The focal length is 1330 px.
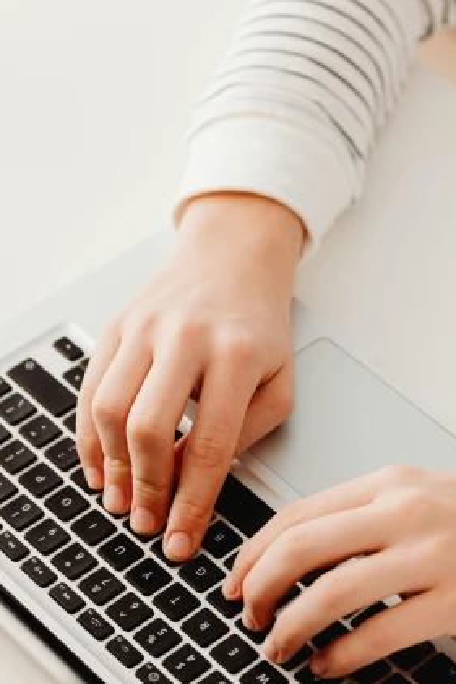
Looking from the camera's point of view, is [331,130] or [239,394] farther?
[331,130]

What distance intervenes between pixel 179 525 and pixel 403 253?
0.77ft

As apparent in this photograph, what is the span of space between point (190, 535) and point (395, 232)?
0.25m

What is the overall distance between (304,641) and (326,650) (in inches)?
0.4

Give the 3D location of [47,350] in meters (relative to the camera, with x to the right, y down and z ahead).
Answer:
(-0.09, 0.00, 0.70)

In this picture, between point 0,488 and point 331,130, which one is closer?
point 0,488

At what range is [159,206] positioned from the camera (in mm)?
791

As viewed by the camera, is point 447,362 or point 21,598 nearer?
point 21,598

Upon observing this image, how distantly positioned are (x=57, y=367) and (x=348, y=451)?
16 cm

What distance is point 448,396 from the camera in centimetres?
69

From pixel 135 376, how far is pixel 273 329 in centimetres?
8

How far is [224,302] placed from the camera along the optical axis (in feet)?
2.29

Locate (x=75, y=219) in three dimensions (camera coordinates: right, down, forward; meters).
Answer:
(-0.09, -0.07, 0.78)

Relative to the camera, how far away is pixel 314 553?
581 mm

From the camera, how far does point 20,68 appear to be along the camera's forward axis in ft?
2.78

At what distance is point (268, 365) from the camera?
67 cm

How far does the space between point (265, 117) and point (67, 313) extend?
0.17 metres

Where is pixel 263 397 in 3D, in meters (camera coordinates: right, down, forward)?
(0.02, 0.03, 0.67)

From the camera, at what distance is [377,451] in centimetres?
66

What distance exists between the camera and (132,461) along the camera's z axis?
635 millimetres

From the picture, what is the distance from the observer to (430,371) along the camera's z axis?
2.31ft
